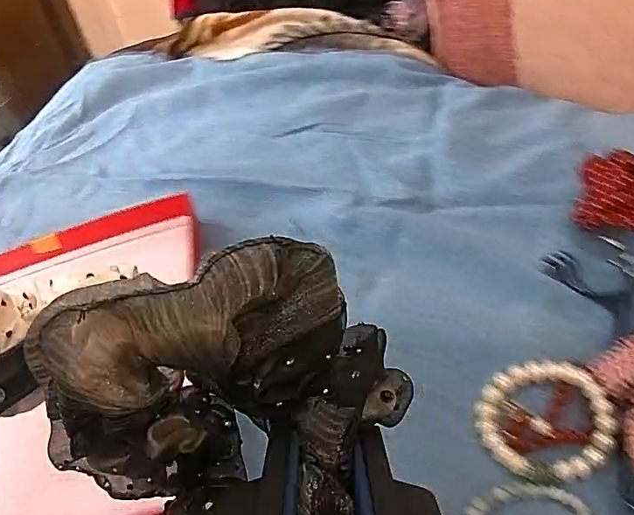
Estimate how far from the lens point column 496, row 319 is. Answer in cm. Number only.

30.3

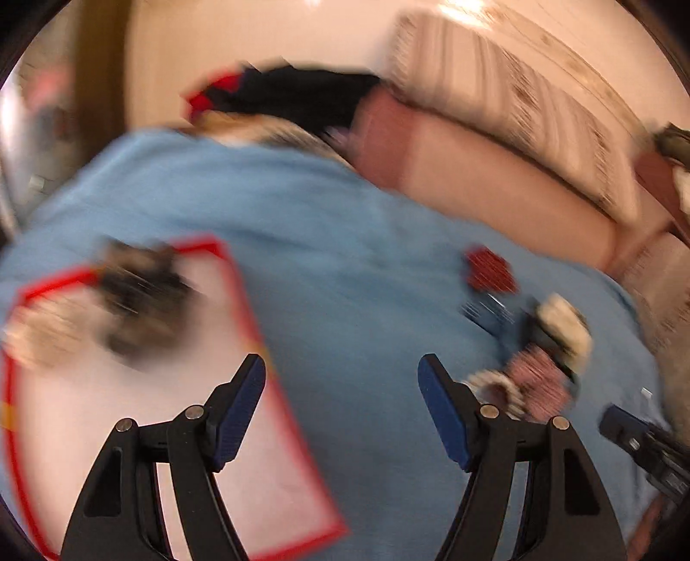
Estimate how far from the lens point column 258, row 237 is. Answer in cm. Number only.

28.3

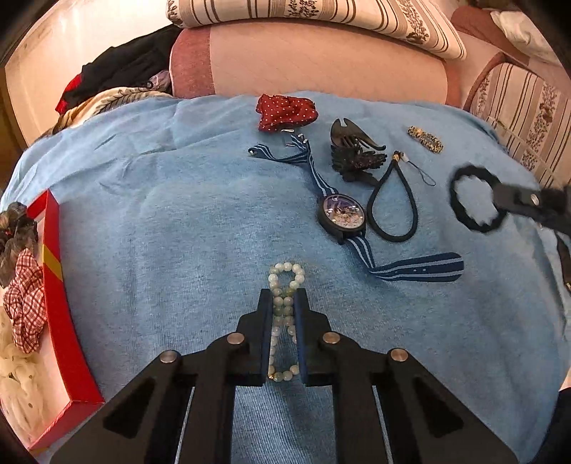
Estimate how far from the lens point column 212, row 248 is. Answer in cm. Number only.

14.9

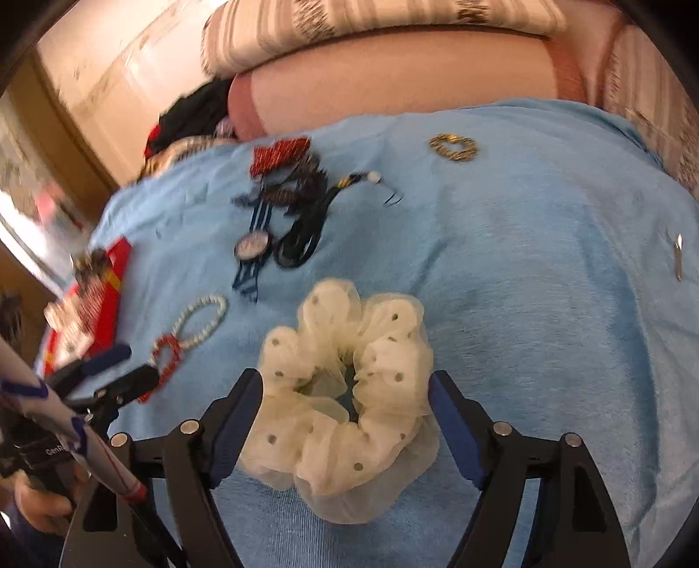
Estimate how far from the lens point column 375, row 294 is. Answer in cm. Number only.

18.5

